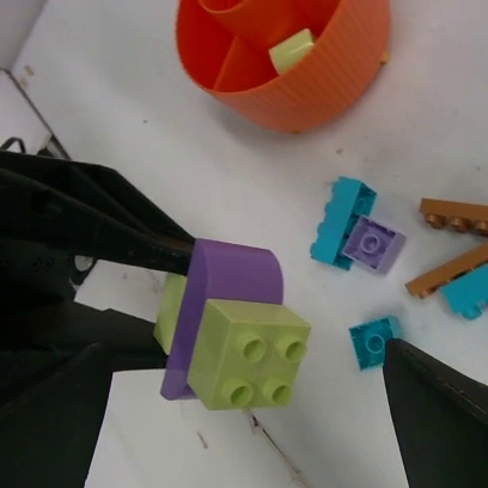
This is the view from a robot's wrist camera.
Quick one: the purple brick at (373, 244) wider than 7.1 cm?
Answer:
nope
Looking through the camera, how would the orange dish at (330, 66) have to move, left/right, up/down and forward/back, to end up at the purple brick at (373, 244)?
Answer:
right 3.5 cm, down 11.5 cm and forward 3.2 cm
